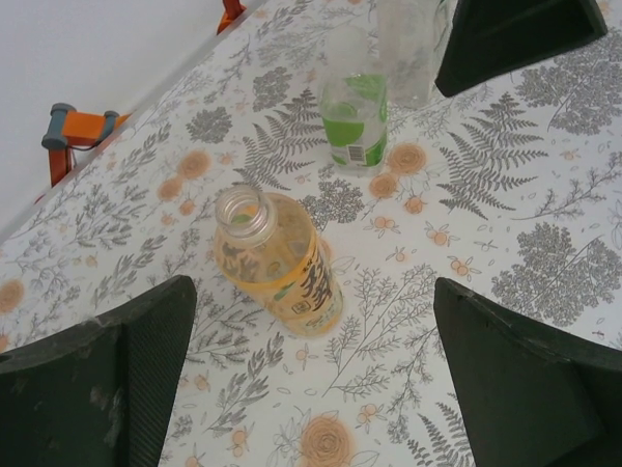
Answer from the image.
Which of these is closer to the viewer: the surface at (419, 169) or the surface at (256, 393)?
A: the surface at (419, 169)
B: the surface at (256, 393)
B: the surface at (256, 393)
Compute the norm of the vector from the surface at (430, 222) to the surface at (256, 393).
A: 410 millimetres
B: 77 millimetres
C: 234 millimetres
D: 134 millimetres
C: 234 millimetres
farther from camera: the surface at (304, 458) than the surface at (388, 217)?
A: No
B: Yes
A: No
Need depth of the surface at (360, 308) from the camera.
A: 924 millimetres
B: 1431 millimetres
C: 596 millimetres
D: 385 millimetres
D: 385 millimetres
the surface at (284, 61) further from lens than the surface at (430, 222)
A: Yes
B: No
A: Yes
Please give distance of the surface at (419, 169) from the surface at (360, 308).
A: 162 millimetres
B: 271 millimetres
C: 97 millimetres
A: 162 millimetres
